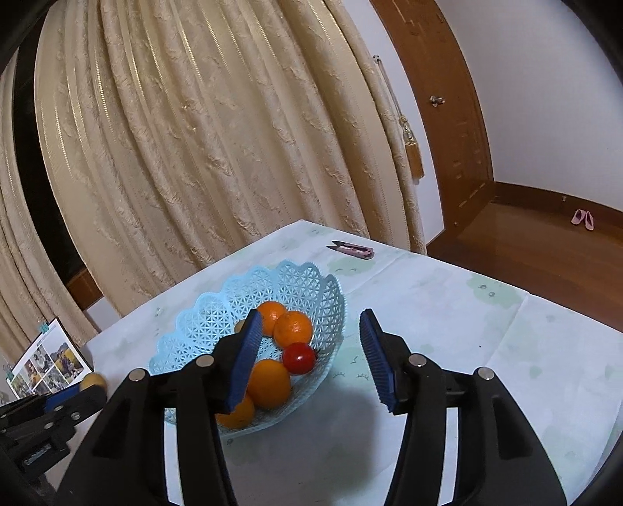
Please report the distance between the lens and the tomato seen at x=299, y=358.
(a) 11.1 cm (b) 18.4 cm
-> (b) 18.4 cm
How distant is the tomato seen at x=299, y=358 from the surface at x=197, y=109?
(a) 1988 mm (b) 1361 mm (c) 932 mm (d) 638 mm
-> (d) 638 mm
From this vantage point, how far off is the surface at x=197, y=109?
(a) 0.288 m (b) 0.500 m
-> (b) 0.500 m
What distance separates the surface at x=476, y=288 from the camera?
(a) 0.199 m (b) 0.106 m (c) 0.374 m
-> (a) 0.199 m
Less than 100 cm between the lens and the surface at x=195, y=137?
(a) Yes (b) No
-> (a) Yes
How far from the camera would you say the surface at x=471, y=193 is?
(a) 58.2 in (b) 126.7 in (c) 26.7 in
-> (a) 58.2 in
